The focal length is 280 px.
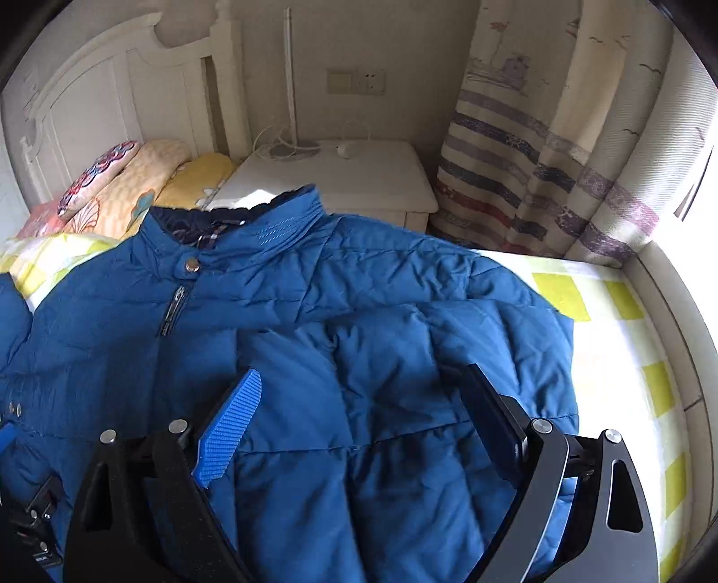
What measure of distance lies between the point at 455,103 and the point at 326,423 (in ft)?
2.900

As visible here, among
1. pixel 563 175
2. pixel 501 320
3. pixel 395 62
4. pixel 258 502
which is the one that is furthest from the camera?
pixel 395 62

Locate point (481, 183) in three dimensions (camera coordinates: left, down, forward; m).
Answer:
(-0.263, -0.252, 0.529)

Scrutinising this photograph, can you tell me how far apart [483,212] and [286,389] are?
0.601m

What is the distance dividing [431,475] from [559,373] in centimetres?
8.7

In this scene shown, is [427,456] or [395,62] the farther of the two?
[395,62]

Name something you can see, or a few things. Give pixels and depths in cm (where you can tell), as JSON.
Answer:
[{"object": "bed", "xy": [628, 358]}, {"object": "blue puffer jacket", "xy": [359, 358], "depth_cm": 11.9}]

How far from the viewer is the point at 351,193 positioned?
546mm

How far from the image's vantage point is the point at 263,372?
0.116 meters

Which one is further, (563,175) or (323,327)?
(563,175)

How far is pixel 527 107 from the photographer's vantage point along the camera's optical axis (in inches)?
14.69

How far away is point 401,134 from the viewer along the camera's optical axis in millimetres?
738

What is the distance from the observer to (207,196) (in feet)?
1.910

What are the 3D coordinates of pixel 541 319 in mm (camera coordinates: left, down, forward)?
(-108, 13, 141)

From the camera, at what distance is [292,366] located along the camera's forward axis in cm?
11.8

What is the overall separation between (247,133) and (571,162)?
850 mm

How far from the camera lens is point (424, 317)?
0.133 metres

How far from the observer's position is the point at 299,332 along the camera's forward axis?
0.129 m
